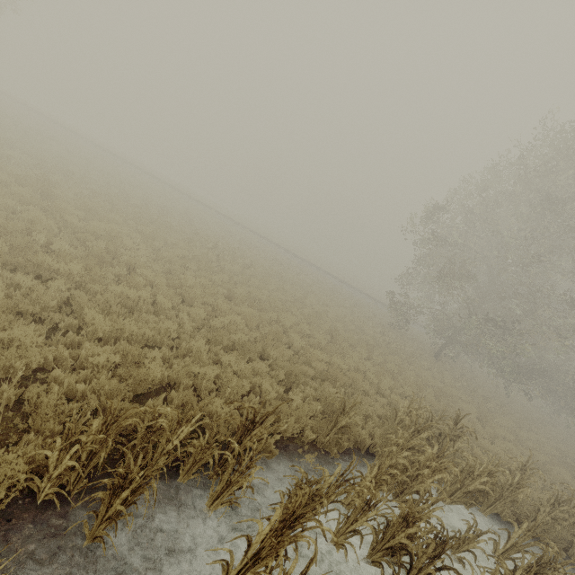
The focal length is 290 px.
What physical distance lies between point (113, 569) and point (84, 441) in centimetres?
158

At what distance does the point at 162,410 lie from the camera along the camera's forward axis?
16.4 ft

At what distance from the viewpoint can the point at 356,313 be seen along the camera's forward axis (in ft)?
78.7

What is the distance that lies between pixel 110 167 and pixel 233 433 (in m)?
27.9

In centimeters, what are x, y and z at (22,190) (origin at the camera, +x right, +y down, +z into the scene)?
(-956, -349, 1038)

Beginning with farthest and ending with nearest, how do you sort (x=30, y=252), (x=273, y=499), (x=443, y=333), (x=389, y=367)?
(x=443, y=333) → (x=389, y=367) → (x=30, y=252) → (x=273, y=499)

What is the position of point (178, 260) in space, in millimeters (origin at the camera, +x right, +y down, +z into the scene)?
(-4785, -1162, 12602)

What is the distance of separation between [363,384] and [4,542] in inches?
378

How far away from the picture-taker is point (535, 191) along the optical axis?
17.1 m

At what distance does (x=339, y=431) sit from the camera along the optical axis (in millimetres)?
7508

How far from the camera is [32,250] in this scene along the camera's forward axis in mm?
7594

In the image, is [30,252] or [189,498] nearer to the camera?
[189,498]

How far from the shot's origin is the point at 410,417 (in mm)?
8430

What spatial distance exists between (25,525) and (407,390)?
1250cm

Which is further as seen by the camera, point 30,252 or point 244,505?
point 30,252

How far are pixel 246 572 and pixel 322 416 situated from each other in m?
4.18

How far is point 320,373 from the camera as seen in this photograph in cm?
1034

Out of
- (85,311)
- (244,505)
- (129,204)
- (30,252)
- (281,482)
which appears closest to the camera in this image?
(244,505)

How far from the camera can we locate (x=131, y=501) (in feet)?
11.5

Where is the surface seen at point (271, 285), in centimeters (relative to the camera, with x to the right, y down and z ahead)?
(-93, -13, 1692)

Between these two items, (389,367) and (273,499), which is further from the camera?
(389,367)

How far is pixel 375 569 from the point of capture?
530 centimetres
